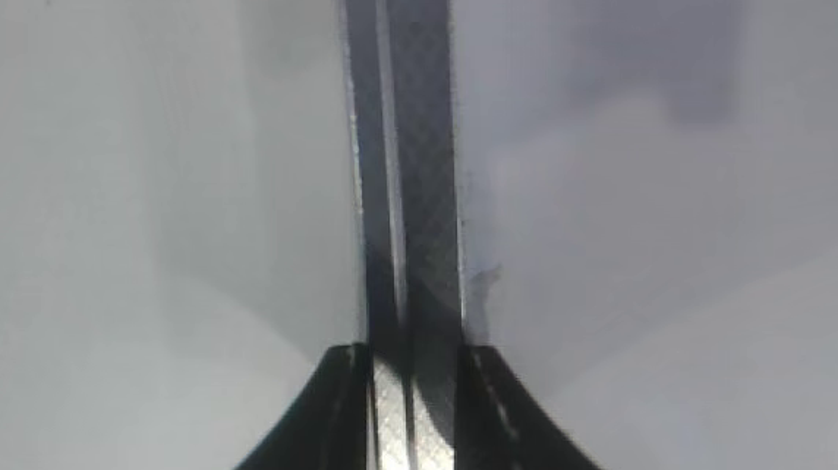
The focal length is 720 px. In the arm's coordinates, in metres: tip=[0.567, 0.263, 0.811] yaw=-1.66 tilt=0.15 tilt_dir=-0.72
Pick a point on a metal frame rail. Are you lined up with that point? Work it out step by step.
Metal frame rail: at (406, 174)
Where the gripper would land: (406, 372)
Error right in the image ≈ 0.000 m
Error up in the image ≈ 0.035 m
Image right, in the arm's axes = (cos(yaw), sin(yaw)) = (cos(-1.66), sin(-1.66)) = (-0.089, -0.996)
Image up, in the arm's axes = (-sin(yaw), cos(yaw)) = (0.996, -0.089)
Move = error right * image right + error up * image up = 0.000 * (-0.089, -0.996) + 0.035 * (0.996, -0.089) = (0.035, -0.003) m
New position = tip + move = (0.567, 0.263) + (0.035, -0.003) = (0.602, 0.260) m
Length of the move = sqrt(0.035^2 + (-0.003)^2) = 0.035 m
Lined up (within 0.02 m)? 0.035 >= 0.02, so no
